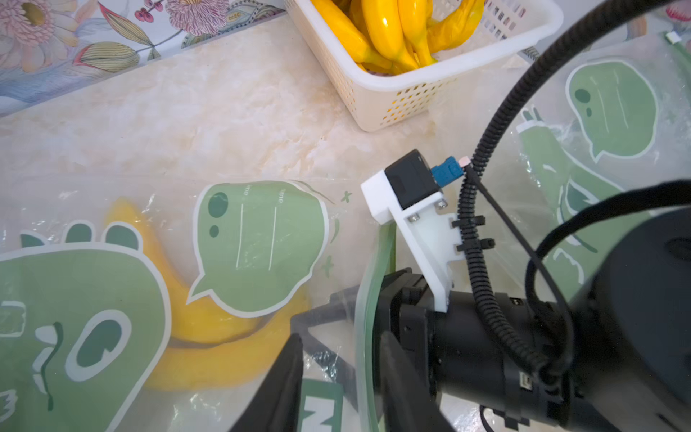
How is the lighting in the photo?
The scene is fairly bright, with shiny reflections on the clear plastic.
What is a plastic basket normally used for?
Holding or carrying items
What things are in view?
A basket of yellow fruit, clear bags with green cartoon prints, a black robot arm with cables, and a floral-patterned surface are in view.
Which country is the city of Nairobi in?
Nairobi is in Kenya.
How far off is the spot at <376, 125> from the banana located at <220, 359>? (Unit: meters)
0.276 metres
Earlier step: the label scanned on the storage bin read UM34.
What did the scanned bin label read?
UM34
